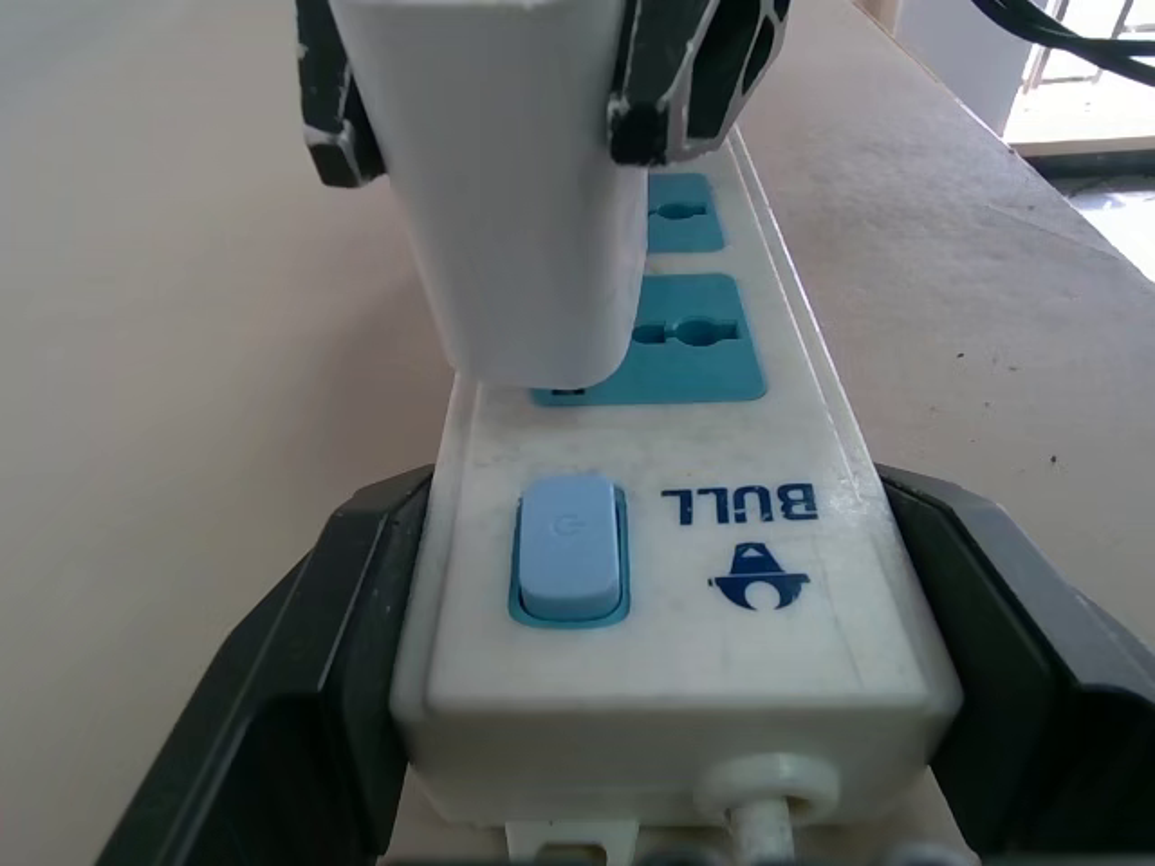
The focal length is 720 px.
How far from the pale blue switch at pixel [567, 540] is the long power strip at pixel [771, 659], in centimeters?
Approx. 2.4 centimeters
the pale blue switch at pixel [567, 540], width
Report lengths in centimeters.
Approx. 1.0 centimeters
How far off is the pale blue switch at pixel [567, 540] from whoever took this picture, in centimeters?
Approx. 7.8 centimeters
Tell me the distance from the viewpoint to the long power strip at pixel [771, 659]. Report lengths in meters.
Approx. 0.070 meters
